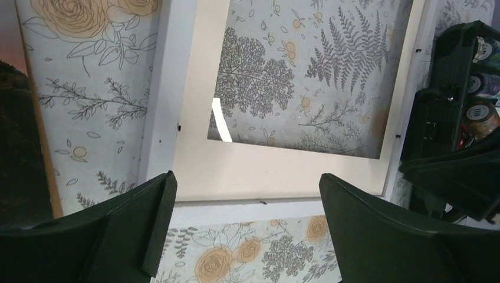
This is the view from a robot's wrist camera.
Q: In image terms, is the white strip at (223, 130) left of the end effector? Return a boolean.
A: true
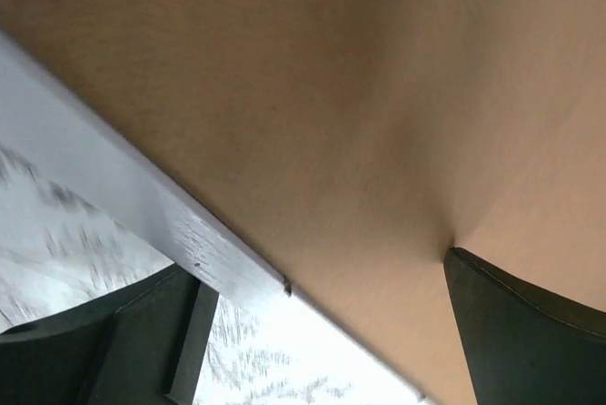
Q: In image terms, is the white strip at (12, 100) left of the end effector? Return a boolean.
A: true
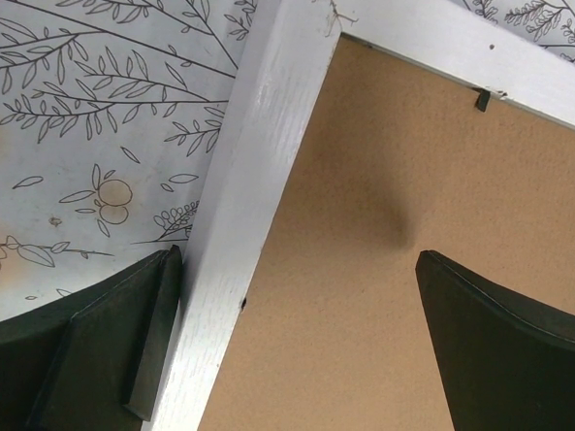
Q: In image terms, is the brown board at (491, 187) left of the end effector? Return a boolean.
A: false
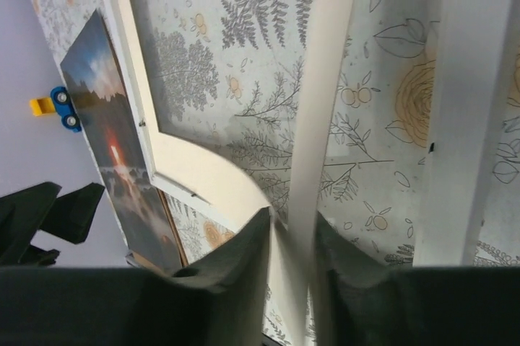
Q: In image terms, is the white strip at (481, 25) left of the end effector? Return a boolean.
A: false
